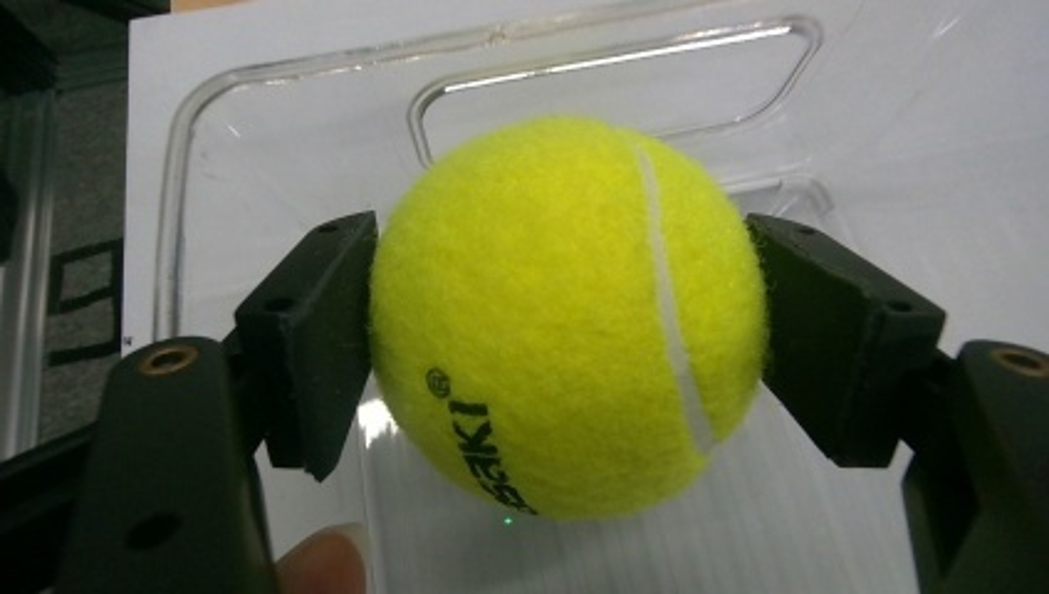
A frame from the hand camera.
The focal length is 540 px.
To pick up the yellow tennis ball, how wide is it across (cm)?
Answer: Approximately 6.5 cm
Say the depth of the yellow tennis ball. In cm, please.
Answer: Approximately 7.3 cm
